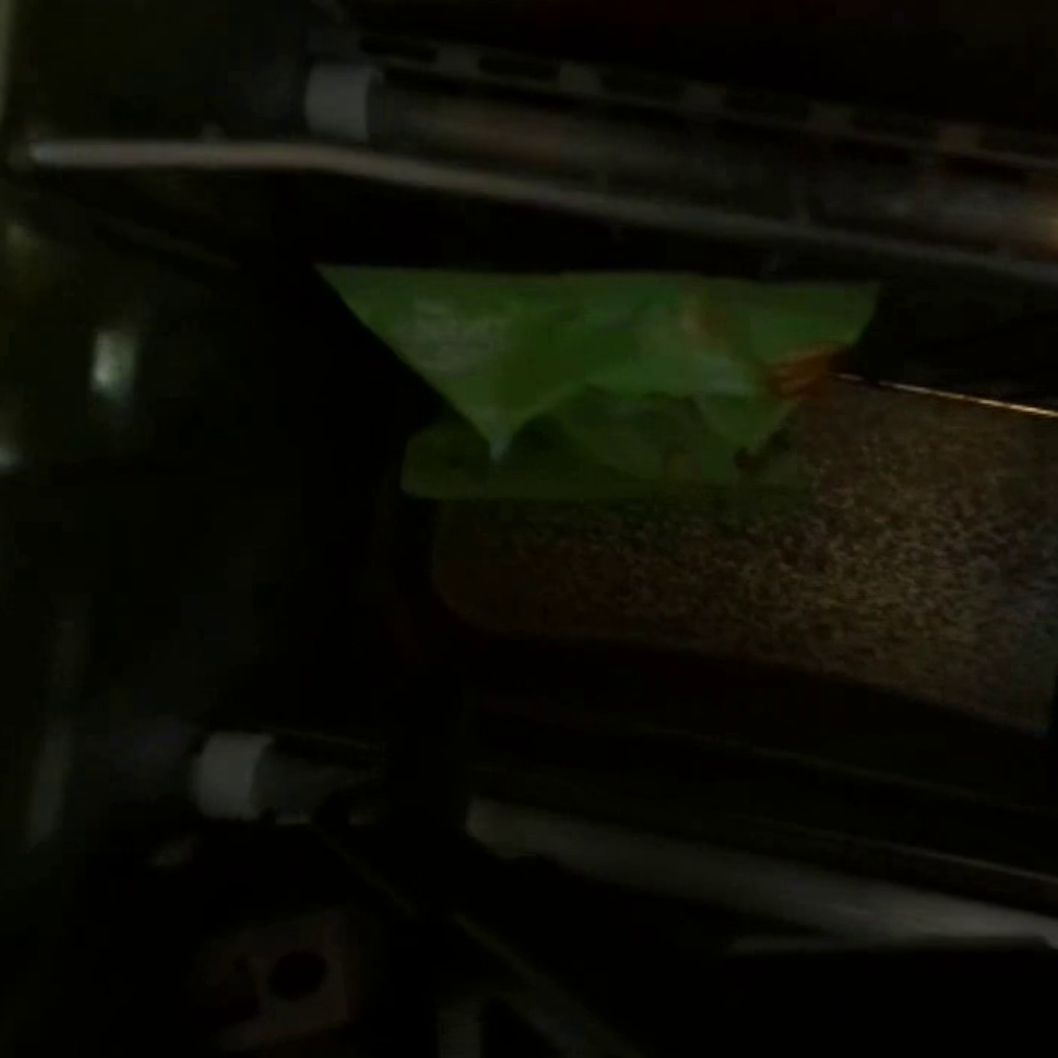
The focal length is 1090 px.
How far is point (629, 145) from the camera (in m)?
0.177
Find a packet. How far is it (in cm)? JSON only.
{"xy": [590, 371], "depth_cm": 14.9}
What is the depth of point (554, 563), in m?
0.310
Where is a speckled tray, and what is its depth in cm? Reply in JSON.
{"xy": [975, 549], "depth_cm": 30.8}
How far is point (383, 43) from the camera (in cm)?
18.1
